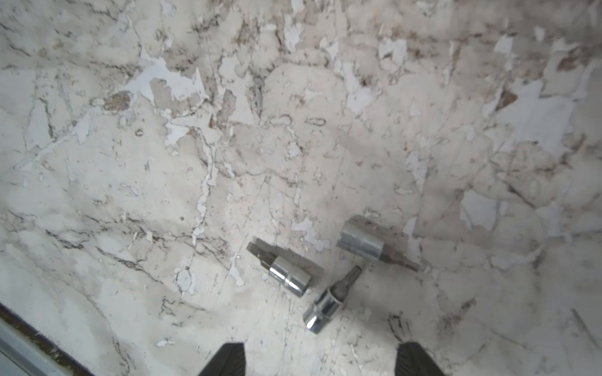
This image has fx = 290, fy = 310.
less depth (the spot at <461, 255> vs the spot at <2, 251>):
The spot at <461, 255>
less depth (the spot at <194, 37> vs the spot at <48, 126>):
The spot at <194, 37>
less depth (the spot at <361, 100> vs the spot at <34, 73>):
The spot at <361, 100>
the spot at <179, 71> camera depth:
143 millimeters
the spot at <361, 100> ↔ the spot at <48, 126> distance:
178 millimeters
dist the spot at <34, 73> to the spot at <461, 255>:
238 millimeters
